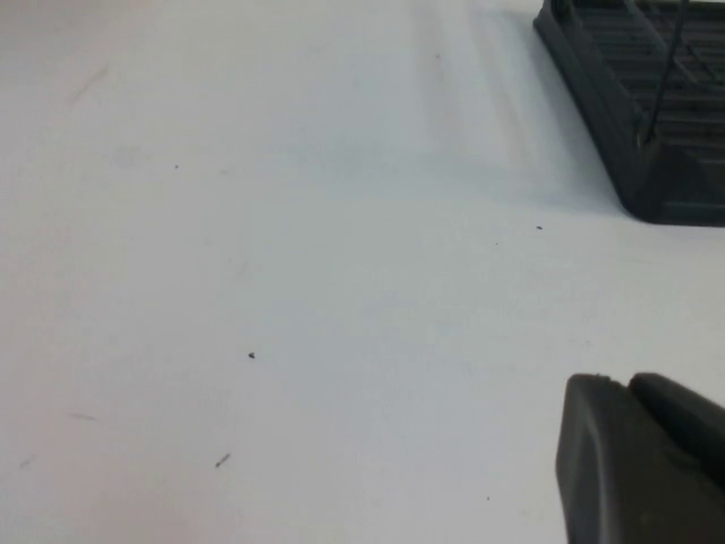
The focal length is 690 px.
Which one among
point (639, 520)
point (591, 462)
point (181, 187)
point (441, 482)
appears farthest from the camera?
point (181, 187)

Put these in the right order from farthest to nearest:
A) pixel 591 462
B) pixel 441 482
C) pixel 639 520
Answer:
1. pixel 441 482
2. pixel 591 462
3. pixel 639 520

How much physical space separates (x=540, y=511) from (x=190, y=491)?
0.434ft

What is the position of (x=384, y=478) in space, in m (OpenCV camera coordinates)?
(0.008, 0.078, 0.269)

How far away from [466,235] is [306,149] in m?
0.129

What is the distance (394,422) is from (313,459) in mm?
38

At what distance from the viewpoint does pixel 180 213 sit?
39.5 cm

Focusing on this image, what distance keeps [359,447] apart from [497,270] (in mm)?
130

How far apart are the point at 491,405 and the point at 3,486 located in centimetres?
19.7

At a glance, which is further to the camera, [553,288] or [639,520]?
[553,288]

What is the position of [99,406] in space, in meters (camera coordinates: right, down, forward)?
(-0.113, 0.054, 0.296)

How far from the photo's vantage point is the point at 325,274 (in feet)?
1.171

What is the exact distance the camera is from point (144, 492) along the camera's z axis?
0.265 metres

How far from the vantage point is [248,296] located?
345 millimetres

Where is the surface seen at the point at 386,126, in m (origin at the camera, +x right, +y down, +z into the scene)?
(0.015, -0.104, 0.468)

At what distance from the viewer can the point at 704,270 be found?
1.194ft

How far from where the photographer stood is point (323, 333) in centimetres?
32.6

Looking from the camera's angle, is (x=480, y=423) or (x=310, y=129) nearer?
(x=480, y=423)

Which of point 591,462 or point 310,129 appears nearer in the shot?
point 591,462

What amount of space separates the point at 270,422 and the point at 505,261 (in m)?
0.154

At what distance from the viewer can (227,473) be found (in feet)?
0.888

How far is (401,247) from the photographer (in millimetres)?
373

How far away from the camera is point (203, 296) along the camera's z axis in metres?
0.345
